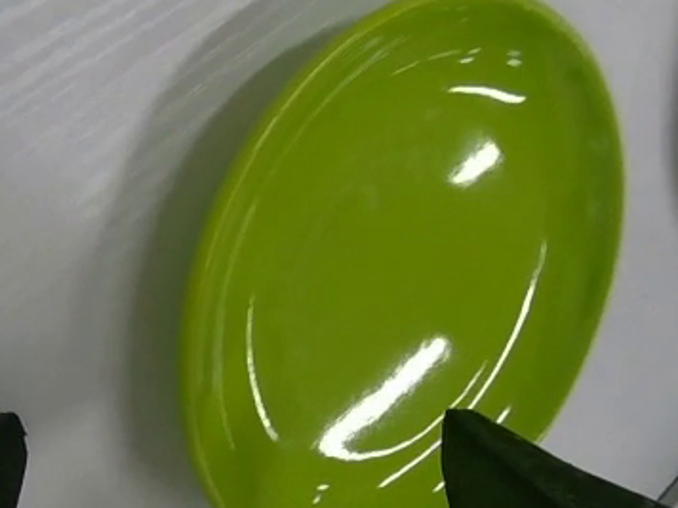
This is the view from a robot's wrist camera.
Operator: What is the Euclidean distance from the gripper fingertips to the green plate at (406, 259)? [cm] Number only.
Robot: 7.1
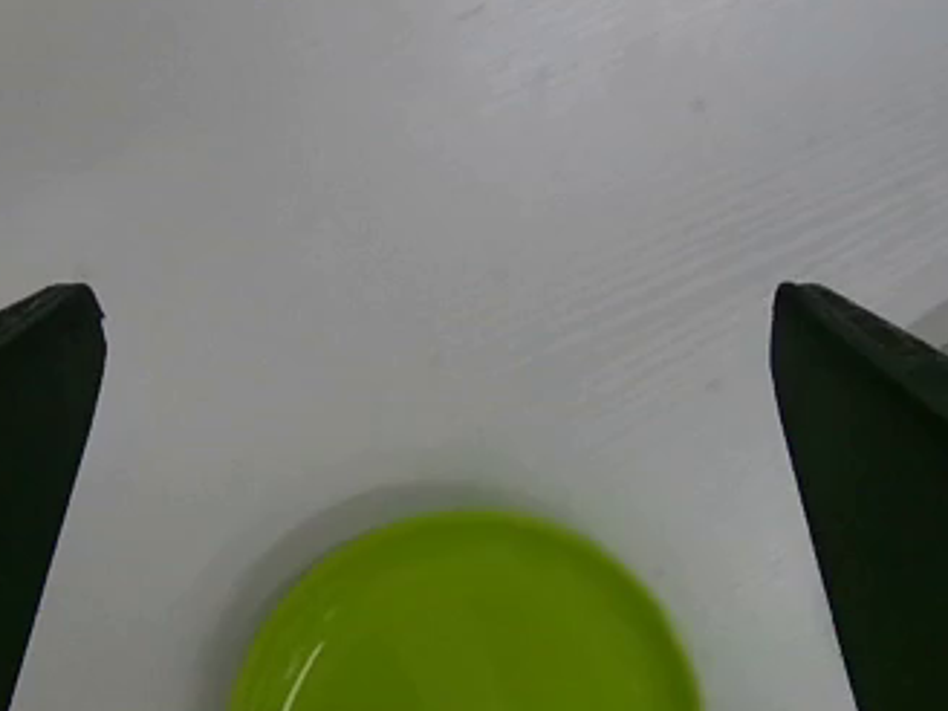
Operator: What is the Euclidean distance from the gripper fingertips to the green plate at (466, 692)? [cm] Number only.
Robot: 25.3
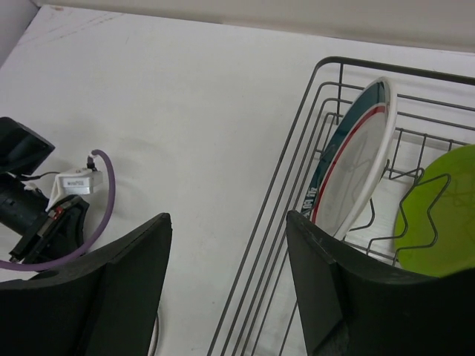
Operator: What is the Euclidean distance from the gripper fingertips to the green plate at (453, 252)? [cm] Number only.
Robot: 23.4
